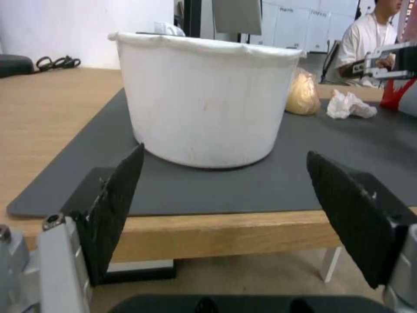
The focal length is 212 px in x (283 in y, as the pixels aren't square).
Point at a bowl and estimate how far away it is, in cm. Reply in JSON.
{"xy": [204, 95], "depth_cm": 19.0}
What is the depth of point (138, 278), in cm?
106.4
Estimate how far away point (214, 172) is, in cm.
22.7
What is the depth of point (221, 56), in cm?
17.4
